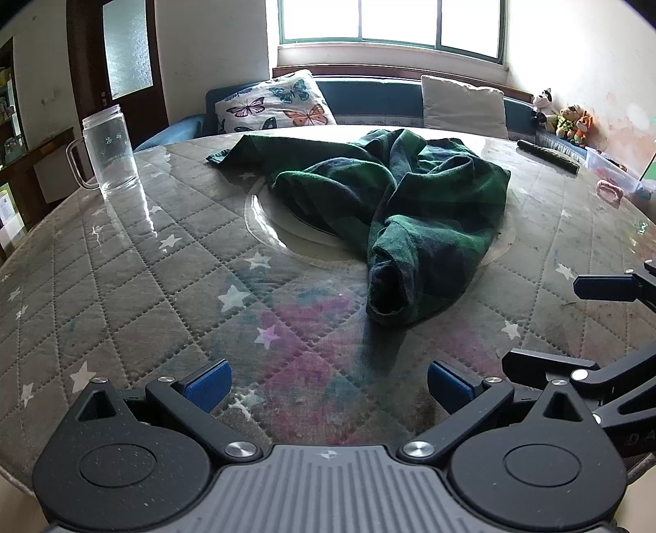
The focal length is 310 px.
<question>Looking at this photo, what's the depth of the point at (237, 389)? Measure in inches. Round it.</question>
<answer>I'd estimate 6 inches.</answer>
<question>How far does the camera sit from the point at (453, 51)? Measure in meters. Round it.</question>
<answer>1.97 meters from the camera.</answer>
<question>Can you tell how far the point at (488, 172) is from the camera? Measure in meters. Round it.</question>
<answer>Close to 0.29 meters.</answer>
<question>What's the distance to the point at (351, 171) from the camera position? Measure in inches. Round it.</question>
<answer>11 inches or so.</answer>
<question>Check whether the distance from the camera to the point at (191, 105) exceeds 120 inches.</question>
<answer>No.</answer>
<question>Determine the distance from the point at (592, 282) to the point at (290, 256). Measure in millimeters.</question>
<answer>Somewhere around 239 millimeters.</answer>
